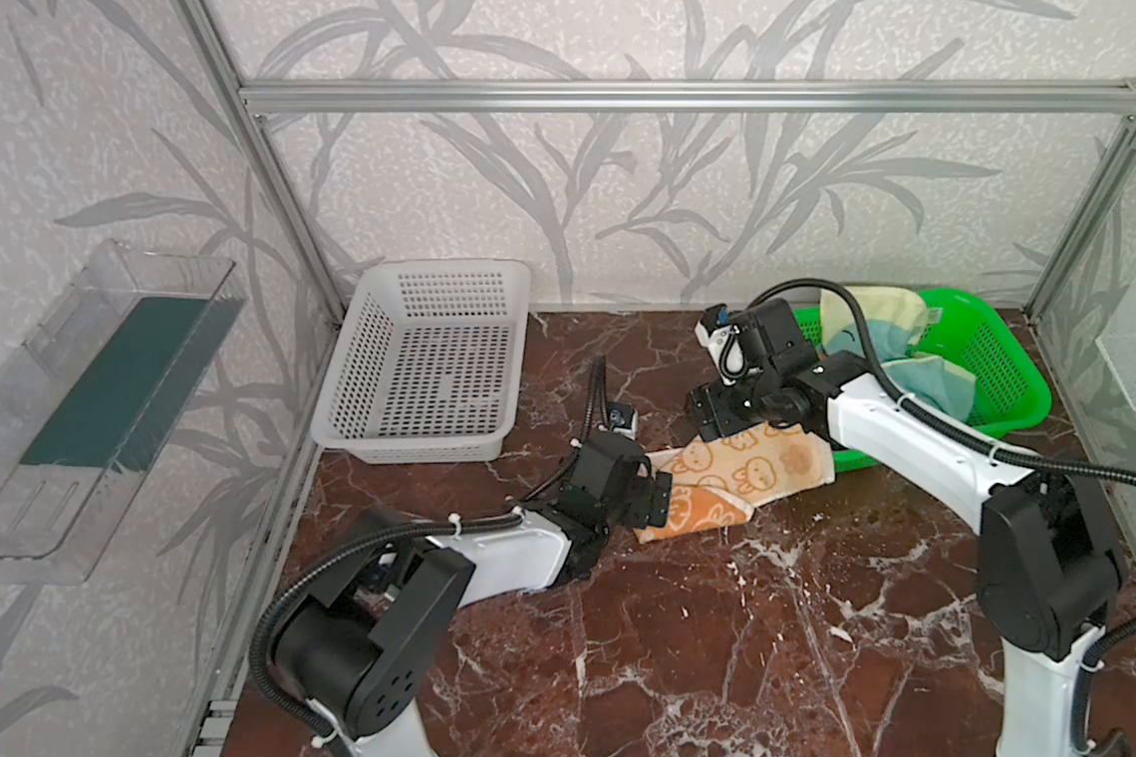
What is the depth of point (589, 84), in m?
0.974
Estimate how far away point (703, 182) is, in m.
1.101
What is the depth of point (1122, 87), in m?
0.965
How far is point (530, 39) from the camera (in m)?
0.930
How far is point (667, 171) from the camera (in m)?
1.083
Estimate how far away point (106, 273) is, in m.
0.768
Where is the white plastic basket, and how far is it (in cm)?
(428, 369), 115.6 cm
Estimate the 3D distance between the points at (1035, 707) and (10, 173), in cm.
98.8
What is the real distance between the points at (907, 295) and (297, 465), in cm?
95.0
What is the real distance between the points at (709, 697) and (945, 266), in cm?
79.3
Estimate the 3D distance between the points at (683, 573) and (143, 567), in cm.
62.1
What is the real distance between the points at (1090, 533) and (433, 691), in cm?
70.4
